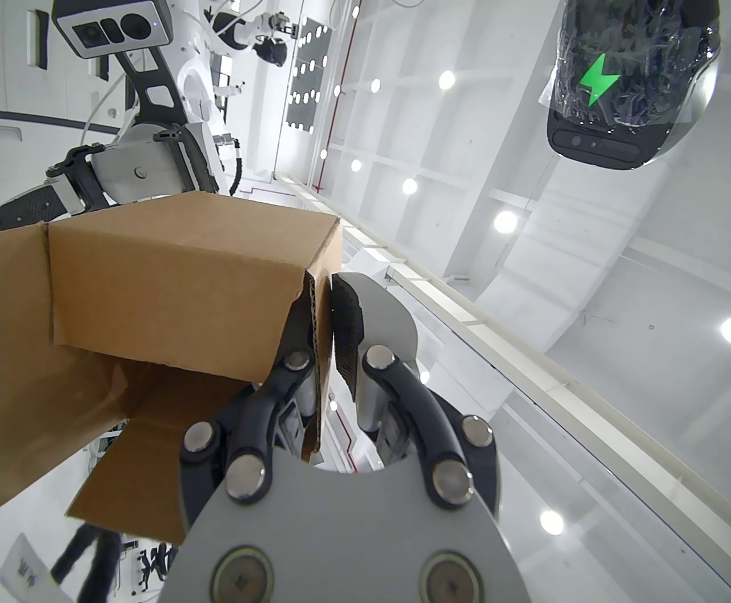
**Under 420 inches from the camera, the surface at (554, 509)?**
yes

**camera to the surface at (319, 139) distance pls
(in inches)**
304.7 inches

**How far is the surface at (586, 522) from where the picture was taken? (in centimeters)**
483.7 centimeters

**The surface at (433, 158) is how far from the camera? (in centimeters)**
558.6 centimeters

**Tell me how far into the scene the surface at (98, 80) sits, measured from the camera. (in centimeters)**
63.4 centimeters

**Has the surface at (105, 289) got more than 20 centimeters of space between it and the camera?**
no

